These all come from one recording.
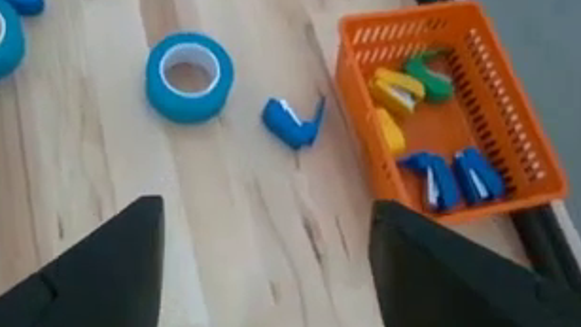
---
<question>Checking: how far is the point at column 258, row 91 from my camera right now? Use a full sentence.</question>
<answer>The scene depth at the point at column 258, row 91 is 45.5cm.</answer>
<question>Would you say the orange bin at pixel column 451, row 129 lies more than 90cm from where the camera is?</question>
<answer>No</answer>
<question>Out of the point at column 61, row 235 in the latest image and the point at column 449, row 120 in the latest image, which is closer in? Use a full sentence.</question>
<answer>In the depth comparison of the point at column 61, row 235 in the latest image and the point at column 449, row 120 in the latest image, the closer one is the point at column 61, row 235 in the latest image.</answer>
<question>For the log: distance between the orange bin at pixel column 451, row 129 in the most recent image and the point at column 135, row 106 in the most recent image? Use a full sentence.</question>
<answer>The distance from the orange bin at pixel column 451, row 129 in the most recent image to the point at column 135, row 106 in the most recent image is 23.4cm.</answer>
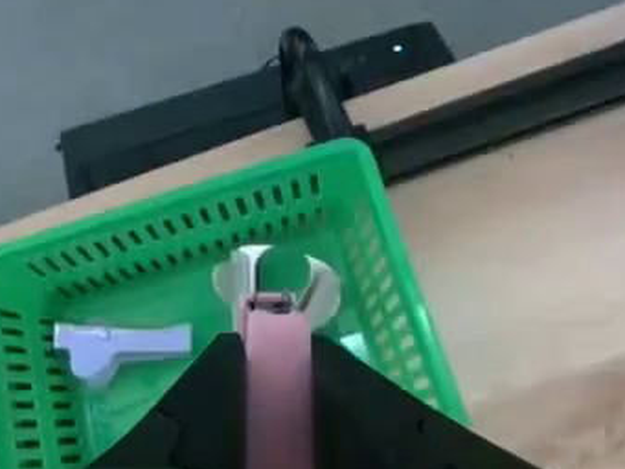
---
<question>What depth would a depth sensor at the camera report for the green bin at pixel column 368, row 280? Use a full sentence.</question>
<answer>By my estimate, the green bin at pixel column 368, row 280 is 22.1cm from the camera.</answer>
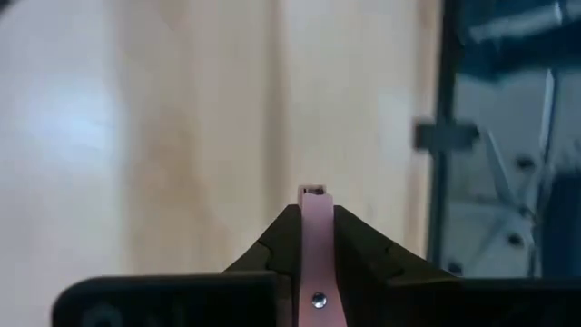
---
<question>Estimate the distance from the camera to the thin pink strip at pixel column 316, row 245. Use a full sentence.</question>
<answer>Measured from the camera, the thin pink strip at pixel column 316, row 245 is 9.3cm away.</answer>
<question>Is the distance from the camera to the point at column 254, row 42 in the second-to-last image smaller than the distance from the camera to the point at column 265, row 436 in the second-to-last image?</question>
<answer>No</answer>
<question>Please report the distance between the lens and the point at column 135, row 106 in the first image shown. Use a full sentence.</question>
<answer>The camera sees the point at column 135, row 106 in the first image shown at a depth of 42.8cm.</answer>
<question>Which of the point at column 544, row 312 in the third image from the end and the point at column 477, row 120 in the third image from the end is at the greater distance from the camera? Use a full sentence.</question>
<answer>Between the point at column 544, row 312 in the third image from the end and the point at column 477, row 120 in the third image from the end, the more distant from the lens is the point at column 477, row 120 in the third image from the end.</answer>
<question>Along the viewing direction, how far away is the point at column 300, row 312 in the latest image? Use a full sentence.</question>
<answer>The depth of the point at column 300, row 312 in the latest image is 9.2cm.</answer>
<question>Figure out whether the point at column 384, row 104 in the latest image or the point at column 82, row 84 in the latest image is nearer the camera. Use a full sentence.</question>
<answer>Between the point at column 82, row 84 in the latest image and the point at column 384, row 104 in the latest image, the lens is nearest to the point at column 82, row 84 in the latest image.</answer>
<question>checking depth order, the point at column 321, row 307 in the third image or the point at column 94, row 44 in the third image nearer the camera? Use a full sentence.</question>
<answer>Between the point at column 321, row 307 in the third image and the point at column 94, row 44 in the third image, the one closer to the camera is the point at column 321, row 307 in the third image.</answer>
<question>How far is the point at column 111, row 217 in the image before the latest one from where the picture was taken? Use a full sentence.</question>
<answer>The point at column 111, row 217 in the image before the latest one is at a depth of 20.8cm.</answer>
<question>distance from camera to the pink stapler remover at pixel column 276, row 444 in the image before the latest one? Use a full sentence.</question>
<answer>Measured from the camera, the pink stapler remover at pixel column 276, row 444 in the image before the latest one is 9.1cm away.</answer>
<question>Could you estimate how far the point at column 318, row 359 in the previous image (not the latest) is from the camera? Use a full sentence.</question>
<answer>From the lens, the point at column 318, row 359 in the previous image (not the latest) is about 9.5cm away.</answer>
